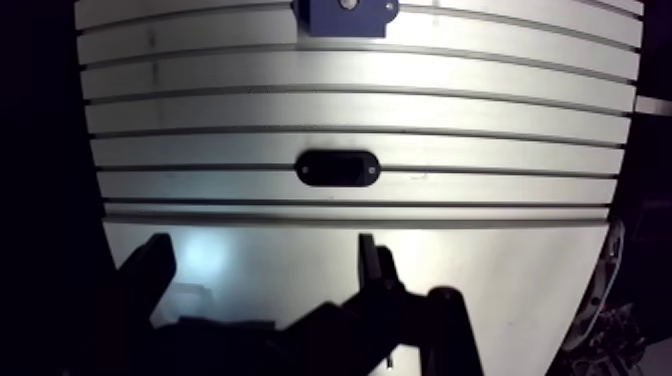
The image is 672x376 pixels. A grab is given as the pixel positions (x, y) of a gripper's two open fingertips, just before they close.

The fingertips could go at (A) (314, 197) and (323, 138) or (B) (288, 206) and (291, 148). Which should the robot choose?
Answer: A

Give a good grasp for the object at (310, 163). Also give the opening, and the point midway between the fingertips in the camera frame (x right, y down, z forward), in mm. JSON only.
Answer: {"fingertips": [[323, 146], [325, 188]], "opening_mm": 56, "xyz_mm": [-10, -38, 478]}

